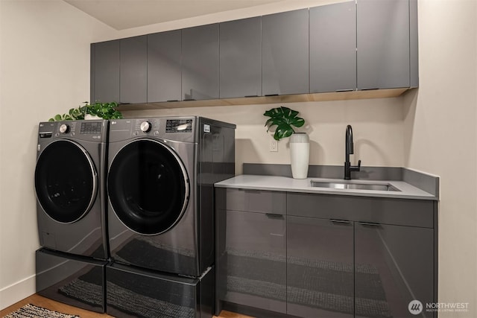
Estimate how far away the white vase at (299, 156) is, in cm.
217.2
